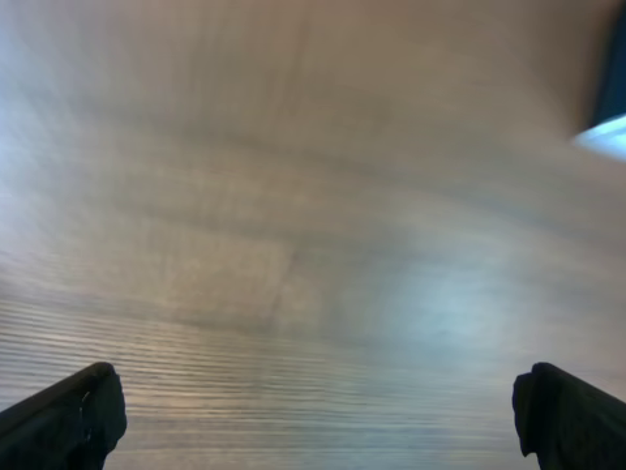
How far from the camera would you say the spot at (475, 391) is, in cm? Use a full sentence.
The camera sees the spot at (475, 391) at a depth of 28.7 cm.
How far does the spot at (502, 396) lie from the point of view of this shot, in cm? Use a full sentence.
From the viewpoint of this photo, the spot at (502, 396) is 29.7 cm away.
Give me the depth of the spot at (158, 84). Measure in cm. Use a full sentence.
Seen from the camera, the spot at (158, 84) lies at a depth of 19.4 cm.
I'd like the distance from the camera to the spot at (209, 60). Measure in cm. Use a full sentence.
The spot at (209, 60) is at a depth of 20.0 cm.
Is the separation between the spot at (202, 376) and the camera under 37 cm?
Yes.
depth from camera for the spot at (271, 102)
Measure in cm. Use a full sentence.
From the viewpoint of this photo, the spot at (271, 102) is 21.2 cm away.
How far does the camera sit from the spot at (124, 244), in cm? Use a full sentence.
The depth at the spot at (124, 244) is 19.7 cm.
